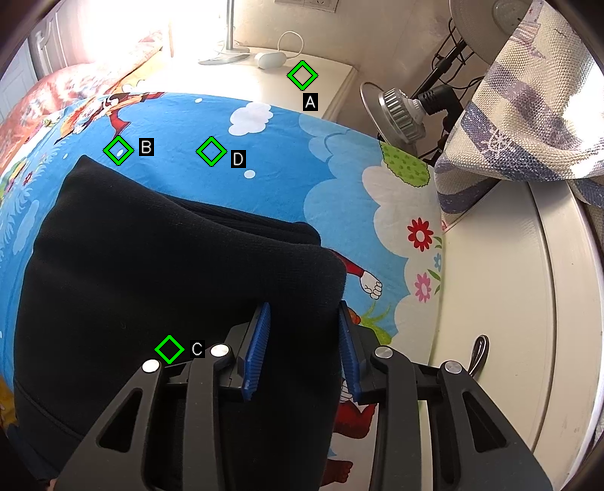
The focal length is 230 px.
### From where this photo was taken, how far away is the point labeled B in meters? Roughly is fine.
0.23 meters

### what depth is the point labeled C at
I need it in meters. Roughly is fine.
0.10 meters

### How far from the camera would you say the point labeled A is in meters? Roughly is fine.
0.42 meters

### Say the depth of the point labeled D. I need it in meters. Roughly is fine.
0.25 meters

